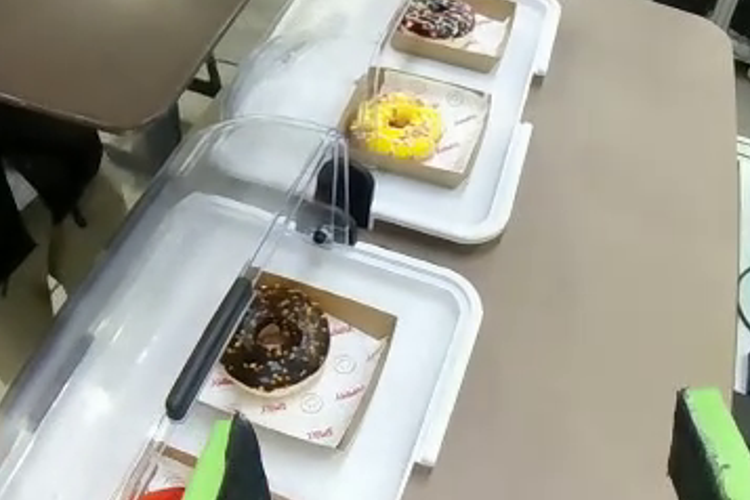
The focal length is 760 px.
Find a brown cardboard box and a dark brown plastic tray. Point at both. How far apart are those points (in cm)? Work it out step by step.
Brown cardboard box: pixel (448, 167), depth: about 76.8 cm
Dark brown plastic tray: pixel (78, 7), depth: about 50.6 cm
Gap across the image: about 30.0 cm
Depth gap = 76.8 - 50.6 = 26.2 cm
Total distance = sqrt(gap across the image^2 + depth gap^2) = sqrt(30.0^2 + 26.2^2) = 39.8 cm
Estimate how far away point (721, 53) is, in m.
0.993
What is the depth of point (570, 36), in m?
0.969
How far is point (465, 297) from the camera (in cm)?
64.7
